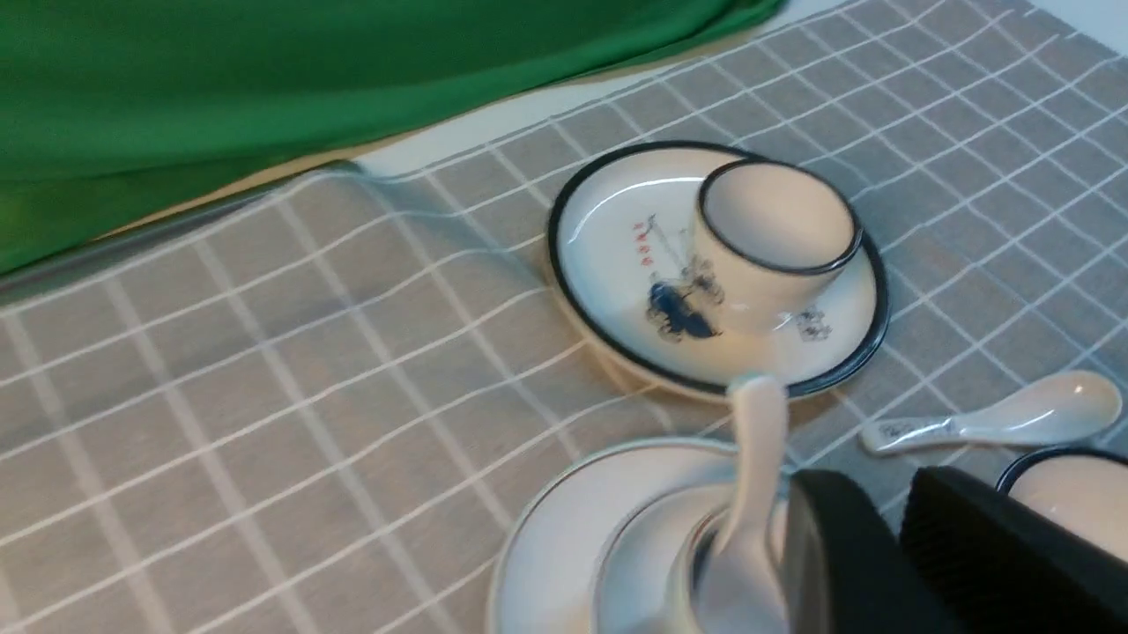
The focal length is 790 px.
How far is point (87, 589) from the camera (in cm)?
32.0
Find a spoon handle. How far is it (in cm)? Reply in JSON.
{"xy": [899, 434], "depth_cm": 39.8}
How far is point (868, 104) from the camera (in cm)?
55.8
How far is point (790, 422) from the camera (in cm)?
40.8
